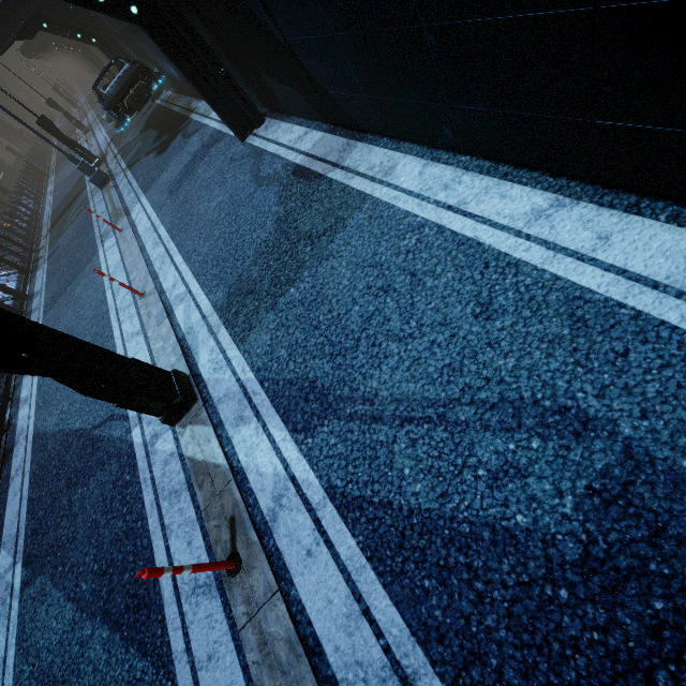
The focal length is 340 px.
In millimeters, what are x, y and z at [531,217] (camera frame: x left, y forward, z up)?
(-1787, 3258, 1196)

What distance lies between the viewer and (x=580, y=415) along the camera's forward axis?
2.42 m

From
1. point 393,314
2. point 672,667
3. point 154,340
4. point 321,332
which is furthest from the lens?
point 154,340

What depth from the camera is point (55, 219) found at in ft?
55.5

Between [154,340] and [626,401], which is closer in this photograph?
[626,401]

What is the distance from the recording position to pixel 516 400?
267cm

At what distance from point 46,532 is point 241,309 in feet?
15.7

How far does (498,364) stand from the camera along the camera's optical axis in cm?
285

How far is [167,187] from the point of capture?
9.54 metres

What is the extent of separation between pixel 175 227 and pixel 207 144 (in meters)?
2.98

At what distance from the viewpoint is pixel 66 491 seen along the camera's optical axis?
5.67 metres

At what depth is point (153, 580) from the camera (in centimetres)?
388

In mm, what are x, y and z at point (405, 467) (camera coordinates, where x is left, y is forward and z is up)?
(-532, 2910, -1059)

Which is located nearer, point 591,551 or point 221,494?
point 591,551

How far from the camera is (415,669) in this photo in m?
2.32

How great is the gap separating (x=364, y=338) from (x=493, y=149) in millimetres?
2384

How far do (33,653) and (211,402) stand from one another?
3.91m

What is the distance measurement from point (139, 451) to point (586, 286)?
582 cm

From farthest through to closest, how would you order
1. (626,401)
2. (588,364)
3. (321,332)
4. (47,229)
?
(47,229)
(321,332)
(588,364)
(626,401)

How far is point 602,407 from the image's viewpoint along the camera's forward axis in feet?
7.77

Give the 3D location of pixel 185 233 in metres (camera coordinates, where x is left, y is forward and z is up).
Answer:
(3.44, 7.51, 2.41)

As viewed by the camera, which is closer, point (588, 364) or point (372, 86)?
point (588, 364)

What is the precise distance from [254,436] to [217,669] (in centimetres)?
204
